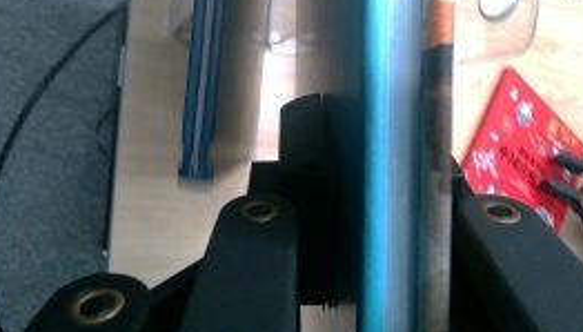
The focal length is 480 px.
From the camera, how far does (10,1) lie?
88.6 cm

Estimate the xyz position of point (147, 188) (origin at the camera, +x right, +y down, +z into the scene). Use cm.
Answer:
(-10.9, 1.6, 37.2)

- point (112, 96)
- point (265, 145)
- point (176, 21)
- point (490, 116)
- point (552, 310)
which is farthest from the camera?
point (112, 96)

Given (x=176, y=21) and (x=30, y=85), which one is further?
(x=30, y=85)

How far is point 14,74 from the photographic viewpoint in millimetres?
895

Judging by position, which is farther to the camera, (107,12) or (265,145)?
(107,12)

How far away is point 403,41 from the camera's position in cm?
6.1

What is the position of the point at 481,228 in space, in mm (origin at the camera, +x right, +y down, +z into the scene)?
(28, 9, 71)

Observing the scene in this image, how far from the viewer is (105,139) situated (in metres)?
0.970

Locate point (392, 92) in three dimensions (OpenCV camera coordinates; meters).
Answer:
(0.013, -0.009, 0.061)

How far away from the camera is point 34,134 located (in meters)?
0.914

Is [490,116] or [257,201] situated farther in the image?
[490,116]

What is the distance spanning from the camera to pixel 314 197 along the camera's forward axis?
3.28 inches

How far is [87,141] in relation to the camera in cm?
95.6

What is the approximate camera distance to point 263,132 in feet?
1.358

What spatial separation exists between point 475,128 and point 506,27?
17.0cm

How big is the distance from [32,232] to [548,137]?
0.879 metres

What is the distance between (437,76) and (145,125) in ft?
1.103

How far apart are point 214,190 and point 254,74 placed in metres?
0.102

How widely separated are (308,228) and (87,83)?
0.973 m

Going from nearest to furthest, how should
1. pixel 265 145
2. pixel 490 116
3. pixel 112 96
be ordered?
pixel 265 145 < pixel 490 116 < pixel 112 96

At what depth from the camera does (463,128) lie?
1.709 feet

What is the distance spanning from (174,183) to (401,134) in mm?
336
